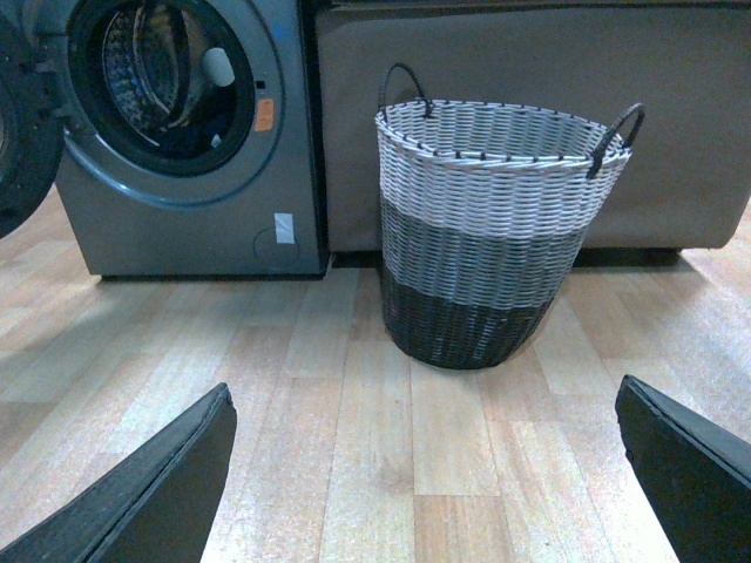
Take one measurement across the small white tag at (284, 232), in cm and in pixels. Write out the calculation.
Real size ≈ 7.0 cm
Endpoints: (283, 214), (286, 243)
Apparent size = sqrt((286 - 283)^2 + (243 - 214)^2) = 29 px
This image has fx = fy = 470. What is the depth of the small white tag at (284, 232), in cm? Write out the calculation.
Depth = focal length * real size / apparent size = 470 * 7.0 / 29 = 113.4 cm
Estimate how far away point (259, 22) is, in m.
0.85
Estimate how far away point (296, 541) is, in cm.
60.5
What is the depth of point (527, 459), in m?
0.72
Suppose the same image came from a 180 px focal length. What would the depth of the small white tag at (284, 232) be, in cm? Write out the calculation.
Depth = focal length * real size / apparent size = 180 * 7.0 / 29 = 43.4 cm
